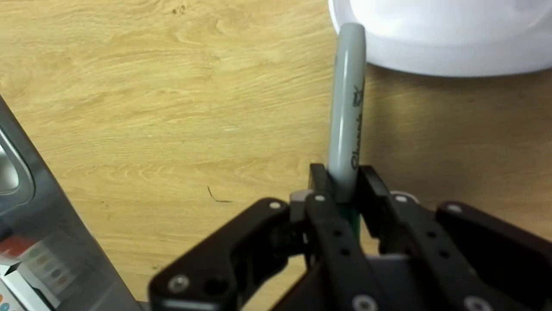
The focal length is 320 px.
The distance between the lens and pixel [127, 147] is 43.2 cm.
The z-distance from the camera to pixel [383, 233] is 13.1 cm.
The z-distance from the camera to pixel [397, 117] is 31.2 cm.
